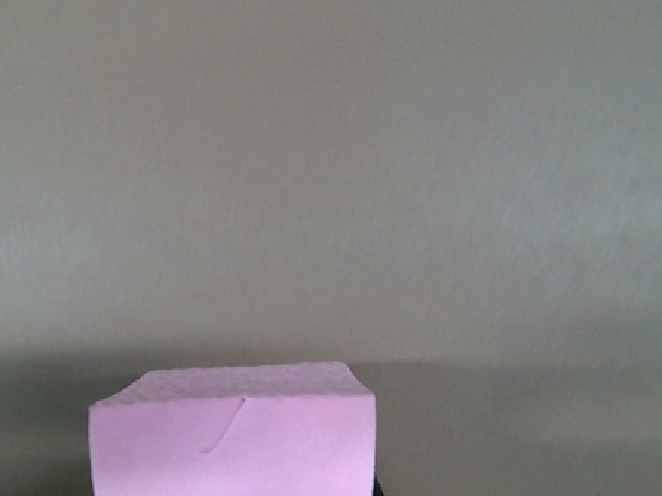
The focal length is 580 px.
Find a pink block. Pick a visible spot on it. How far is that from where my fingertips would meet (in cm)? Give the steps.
Where the fingertips would meet: pixel (246, 474), depth: about 16.4 cm
Pink block: pixel (232, 474), depth: about 11.7 cm
Forward = object depth - fingertip depth = 11.7 - 16.4 = -4.7 cm
Right of the fingertips: about 0.0 cm
Down from the fingertips: about -1.7 cm
Distance = sqrt(forward^2 + right^2 + down^2) = sqrt((-4.7)^2 + 0.0^2 + (-1.7)^2) = 5.0 cm
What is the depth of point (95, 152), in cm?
25.0
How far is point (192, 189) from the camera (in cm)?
24.4
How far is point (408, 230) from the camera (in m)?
0.234
